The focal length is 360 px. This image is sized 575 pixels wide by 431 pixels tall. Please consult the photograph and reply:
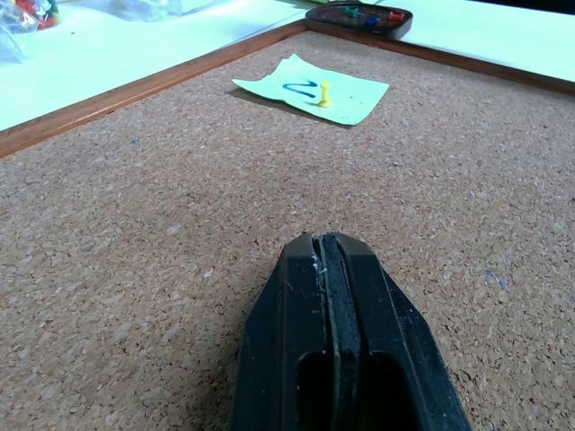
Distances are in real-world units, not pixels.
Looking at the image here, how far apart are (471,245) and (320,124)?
0.10 meters

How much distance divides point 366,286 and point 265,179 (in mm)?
85

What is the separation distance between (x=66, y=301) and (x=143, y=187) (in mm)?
53

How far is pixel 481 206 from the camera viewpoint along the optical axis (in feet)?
0.46

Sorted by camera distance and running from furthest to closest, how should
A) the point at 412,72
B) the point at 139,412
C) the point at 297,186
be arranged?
the point at 412,72
the point at 297,186
the point at 139,412

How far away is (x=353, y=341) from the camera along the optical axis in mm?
61

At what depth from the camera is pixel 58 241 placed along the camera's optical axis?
0.389ft

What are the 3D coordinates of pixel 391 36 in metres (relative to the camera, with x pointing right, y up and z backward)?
(0.090, 0.159, -0.306)

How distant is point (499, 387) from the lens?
0.290 ft

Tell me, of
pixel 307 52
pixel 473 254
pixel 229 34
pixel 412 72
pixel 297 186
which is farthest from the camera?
pixel 229 34

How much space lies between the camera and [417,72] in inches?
9.38

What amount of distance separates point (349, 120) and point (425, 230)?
8.0 cm

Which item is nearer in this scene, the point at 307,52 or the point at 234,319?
the point at 234,319

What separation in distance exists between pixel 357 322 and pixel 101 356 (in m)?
0.07

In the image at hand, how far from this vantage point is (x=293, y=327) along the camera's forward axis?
2.44 inches

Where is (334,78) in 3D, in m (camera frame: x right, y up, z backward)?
(0.030, 0.089, -0.223)

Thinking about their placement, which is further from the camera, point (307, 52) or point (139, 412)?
point (307, 52)

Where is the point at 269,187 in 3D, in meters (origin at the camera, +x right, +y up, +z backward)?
(-0.007, 0.012, -0.143)

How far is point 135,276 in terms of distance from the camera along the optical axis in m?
0.11

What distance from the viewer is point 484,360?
94 millimetres

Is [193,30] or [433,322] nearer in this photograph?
[433,322]

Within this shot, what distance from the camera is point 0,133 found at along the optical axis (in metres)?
0.16

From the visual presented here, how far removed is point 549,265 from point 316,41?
0.770 feet
